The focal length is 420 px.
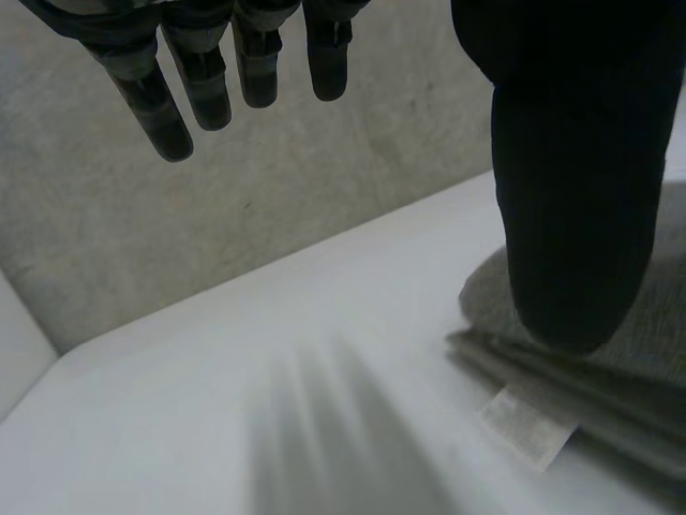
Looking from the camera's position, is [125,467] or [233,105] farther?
[233,105]

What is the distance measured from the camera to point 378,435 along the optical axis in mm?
235

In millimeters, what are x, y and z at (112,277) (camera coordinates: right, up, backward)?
(-355, -25, -641)

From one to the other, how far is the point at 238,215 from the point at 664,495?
1.980ft

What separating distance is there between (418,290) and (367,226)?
0.993 feet

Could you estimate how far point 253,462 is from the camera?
0.824 ft

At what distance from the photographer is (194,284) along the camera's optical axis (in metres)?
0.671

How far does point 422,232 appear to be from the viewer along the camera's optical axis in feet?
1.789

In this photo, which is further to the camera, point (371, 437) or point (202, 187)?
point (202, 187)

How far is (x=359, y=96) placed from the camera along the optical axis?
66.2 cm

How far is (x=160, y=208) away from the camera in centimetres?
63.5

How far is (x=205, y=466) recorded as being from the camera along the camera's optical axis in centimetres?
26.5

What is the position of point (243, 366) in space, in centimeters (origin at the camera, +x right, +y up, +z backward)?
(-8.9, -9.3, -37.3)

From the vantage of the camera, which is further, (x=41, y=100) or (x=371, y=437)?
(x=41, y=100)

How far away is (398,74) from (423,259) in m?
0.362

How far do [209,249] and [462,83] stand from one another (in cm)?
49.4

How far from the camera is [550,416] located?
202 mm

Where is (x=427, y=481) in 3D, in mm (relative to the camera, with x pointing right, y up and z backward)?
(39, -103, -195)

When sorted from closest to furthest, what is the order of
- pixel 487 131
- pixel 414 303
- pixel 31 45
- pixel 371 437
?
pixel 371 437 → pixel 414 303 → pixel 31 45 → pixel 487 131

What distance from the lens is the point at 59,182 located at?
59.7cm

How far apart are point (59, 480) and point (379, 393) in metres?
0.254

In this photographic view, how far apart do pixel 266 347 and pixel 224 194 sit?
336mm

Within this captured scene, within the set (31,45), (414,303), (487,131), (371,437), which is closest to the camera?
(371,437)
